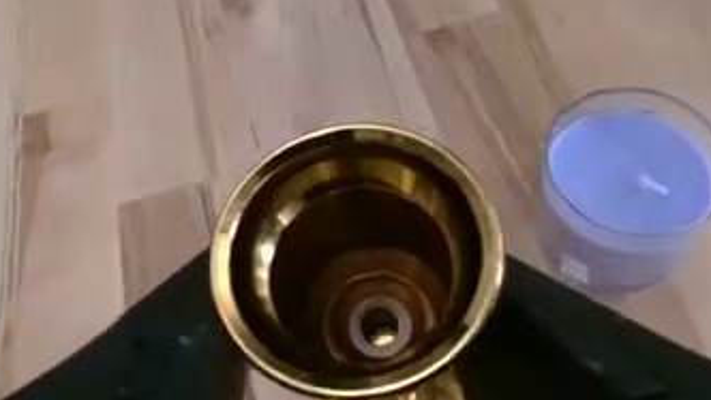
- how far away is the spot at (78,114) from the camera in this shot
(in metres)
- 0.305 metres
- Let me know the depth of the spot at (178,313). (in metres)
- 0.076 metres
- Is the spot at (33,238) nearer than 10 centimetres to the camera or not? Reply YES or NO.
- NO
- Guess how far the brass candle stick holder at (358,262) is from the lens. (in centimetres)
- 10.2 centimetres
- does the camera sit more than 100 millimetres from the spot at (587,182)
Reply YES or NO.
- YES
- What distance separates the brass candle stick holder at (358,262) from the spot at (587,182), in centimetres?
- 13.6 centimetres
